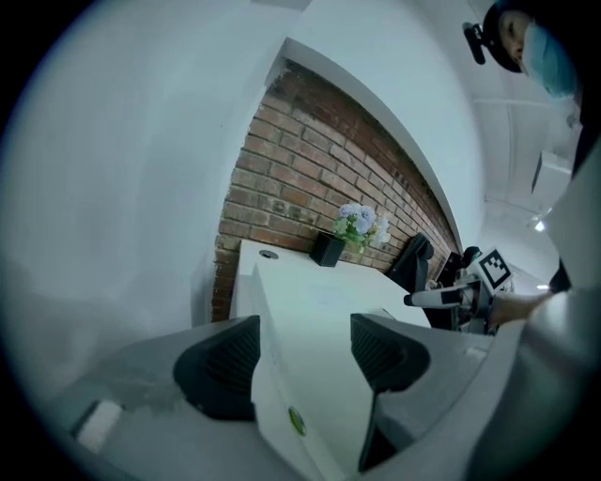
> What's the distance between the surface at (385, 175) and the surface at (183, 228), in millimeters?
831 mm
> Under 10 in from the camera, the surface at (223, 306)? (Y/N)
N
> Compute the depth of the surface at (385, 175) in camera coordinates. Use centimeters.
61.9 cm
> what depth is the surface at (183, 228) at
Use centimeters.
25.1 cm
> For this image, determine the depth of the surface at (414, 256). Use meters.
0.778 m
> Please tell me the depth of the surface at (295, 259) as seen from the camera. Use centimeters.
50.4 cm
